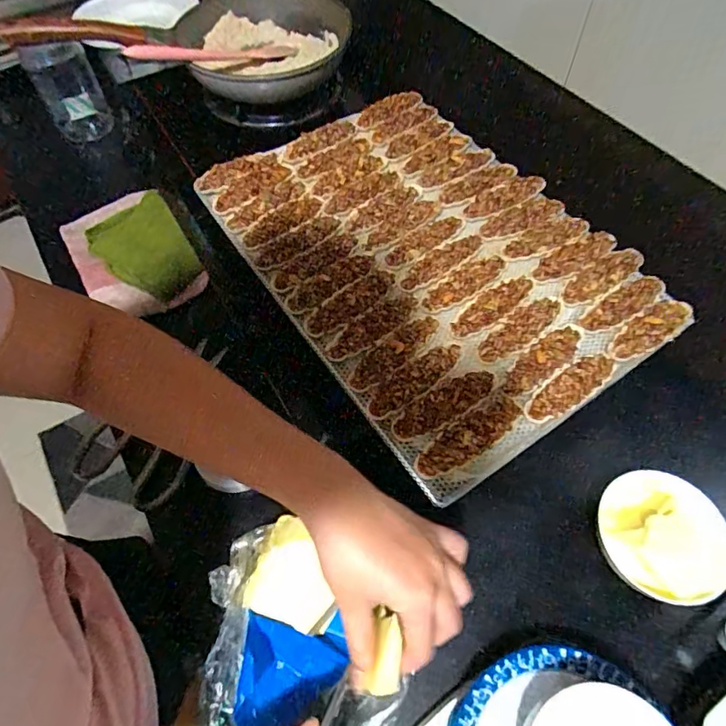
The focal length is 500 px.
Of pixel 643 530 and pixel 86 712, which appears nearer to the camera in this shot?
pixel 86 712

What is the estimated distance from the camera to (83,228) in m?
0.737

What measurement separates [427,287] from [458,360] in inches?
3.42

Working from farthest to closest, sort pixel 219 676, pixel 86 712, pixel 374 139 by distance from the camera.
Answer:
1. pixel 374 139
2. pixel 219 676
3. pixel 86 712

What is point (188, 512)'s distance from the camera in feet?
1.706

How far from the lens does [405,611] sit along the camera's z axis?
1.017 ft

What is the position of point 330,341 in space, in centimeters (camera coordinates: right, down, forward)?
(-3.0, -2.0, 46.3)

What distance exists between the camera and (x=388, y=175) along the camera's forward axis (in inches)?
23.02

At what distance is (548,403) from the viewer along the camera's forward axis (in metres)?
0.420

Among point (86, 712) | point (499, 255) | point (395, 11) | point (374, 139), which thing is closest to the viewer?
point (86, 712)

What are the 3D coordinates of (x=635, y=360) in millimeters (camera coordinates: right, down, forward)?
(248, -3, 454)

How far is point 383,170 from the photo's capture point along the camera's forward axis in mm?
592

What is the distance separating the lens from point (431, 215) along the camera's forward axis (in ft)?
1.784

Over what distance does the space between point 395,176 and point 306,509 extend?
0.417 metres

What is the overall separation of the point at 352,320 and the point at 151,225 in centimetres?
41.8

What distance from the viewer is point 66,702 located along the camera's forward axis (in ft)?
0.917

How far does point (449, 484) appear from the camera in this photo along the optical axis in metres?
0.400

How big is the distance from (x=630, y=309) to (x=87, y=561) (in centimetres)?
51.1

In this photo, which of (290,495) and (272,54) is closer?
(290,495)

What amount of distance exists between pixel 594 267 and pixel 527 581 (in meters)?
0.338

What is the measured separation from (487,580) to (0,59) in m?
1.265

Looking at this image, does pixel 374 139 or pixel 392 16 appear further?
pixel 392 16

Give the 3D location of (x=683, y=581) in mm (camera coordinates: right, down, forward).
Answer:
(276, 188, 429)
